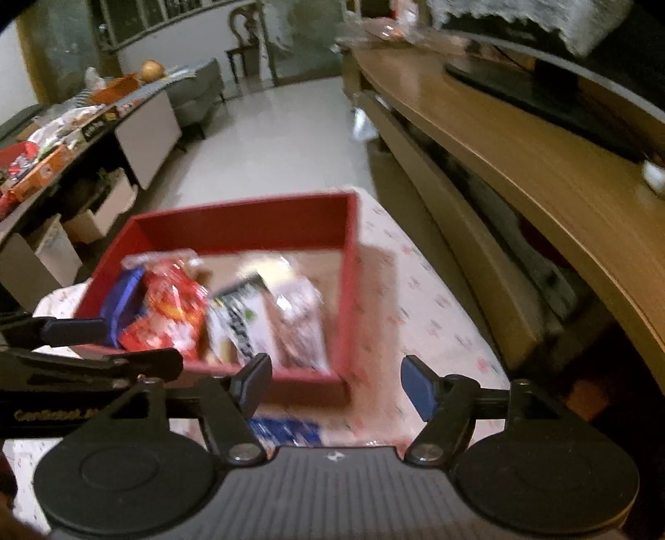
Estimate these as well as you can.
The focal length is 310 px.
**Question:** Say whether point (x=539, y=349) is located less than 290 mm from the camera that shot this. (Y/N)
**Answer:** Y

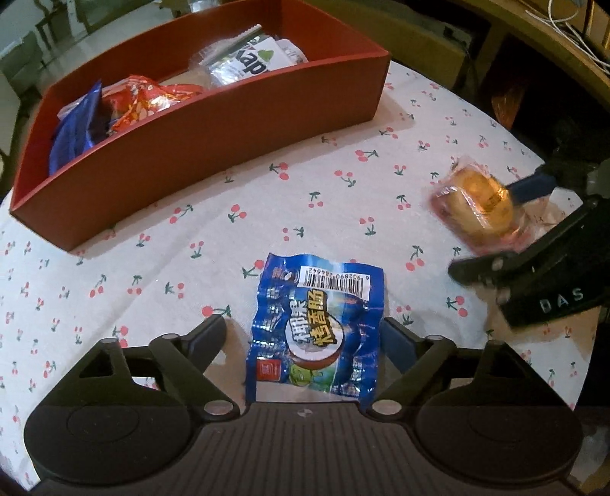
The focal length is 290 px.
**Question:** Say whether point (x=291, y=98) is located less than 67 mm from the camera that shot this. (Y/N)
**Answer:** N

